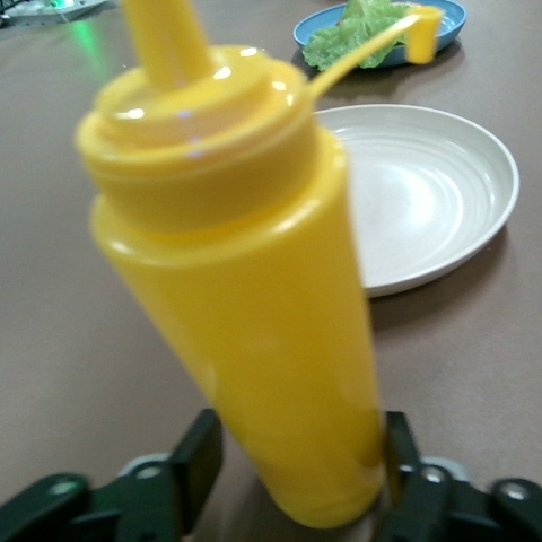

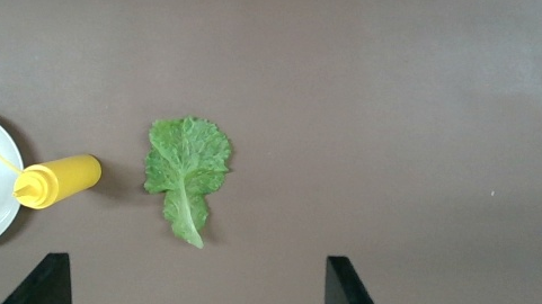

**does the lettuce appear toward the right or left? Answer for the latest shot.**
Left.

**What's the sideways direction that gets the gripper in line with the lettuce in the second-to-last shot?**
Right.

